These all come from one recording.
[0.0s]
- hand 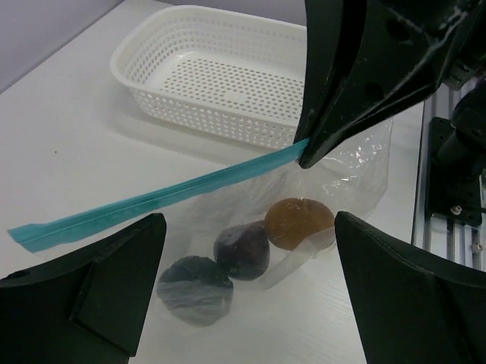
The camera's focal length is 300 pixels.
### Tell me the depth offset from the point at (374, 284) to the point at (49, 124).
Relative to the point at (374, 284), the point at (49, 124) is further back by 377 mm.

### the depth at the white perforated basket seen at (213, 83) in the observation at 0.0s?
The white perforated basket seen at (213, 83) in the observation at 0.0s sits 540 mm from the camera.

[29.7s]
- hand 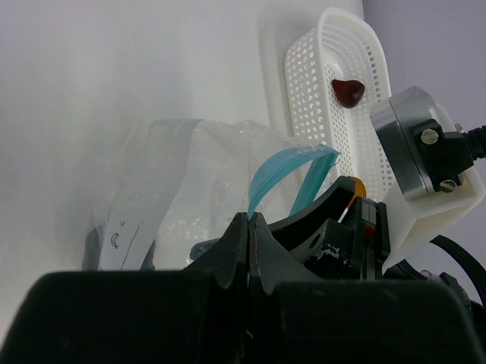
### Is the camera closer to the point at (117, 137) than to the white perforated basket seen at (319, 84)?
Yep.

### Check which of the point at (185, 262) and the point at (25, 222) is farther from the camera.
Measured from the camera, the farther of the point at (185, 262) and the point at (25, 222) is the point at (185, 262).

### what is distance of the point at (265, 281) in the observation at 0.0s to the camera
The point at (265, 281) in the observation at 0.0s sits 349 mm from the camera.

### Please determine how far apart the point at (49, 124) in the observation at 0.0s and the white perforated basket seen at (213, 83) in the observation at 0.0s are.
Between the point at (49, 124) in the observation at 0.0s and the white perforated basket seen at (213, 83) in the observation at 0.0s, the distance is 282 mm.

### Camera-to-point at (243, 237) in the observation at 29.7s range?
Measured from the camera, the point at (243, 237) in the observation at 29.7s is 108 mm away.

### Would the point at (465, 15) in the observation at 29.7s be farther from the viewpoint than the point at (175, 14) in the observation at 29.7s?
Yep.

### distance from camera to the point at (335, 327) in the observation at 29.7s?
The point at (335, 327) in the observation at 29.7s has a depth from the camera of 30 mm.

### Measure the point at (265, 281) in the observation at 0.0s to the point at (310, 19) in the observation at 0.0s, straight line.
The direct distance between the point at (265, 281) in the observation at 0.0s and the point at (310, 19) in the observation at 0.0s works out to 297 mm.

